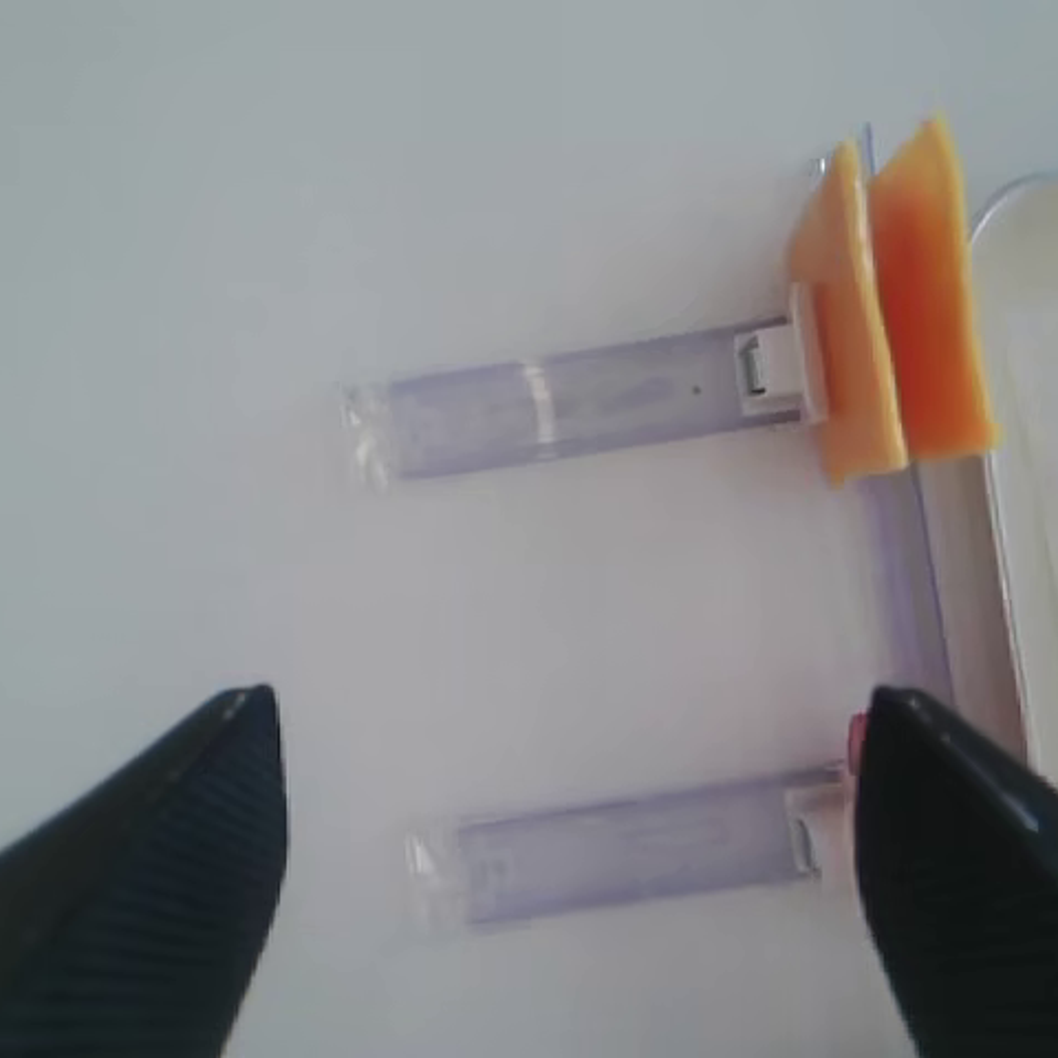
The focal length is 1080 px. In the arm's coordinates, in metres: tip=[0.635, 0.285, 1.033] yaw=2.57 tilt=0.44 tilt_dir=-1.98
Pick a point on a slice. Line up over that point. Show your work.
Slice: pixel (918, 192)
Spot straight below the gripper: (616, 604)
Offset right in the picture ≈ 0.079 m
Offset up in the picture ≈ 0.109 m
Picture right, in the arm's axes = (cos(yaw), sin(yaw)) = (cos(2.57), sin(2.57)) = (-0.841, 0.541)
Picture up, in the arm's axes = (-sin(yaw), cos(yaw)) = (-0.541, -0.841)
Move = offset right · picture right + offset up · picture up = 0.079 · (-0.841, 0.541) + 0.109 · (-0.541, -0.841) = (-0.125, -0.049) m
Goal = tip + move = (0.635, 0.285) + (-0.125, -0.049) = (0.510, 0.236) m
Length of the move = √((-0.125)² + (-0.049)²) = 0.134 m
Lined up to begin with (within 0.02 m)? 0.134 ≥ 0.02, so no
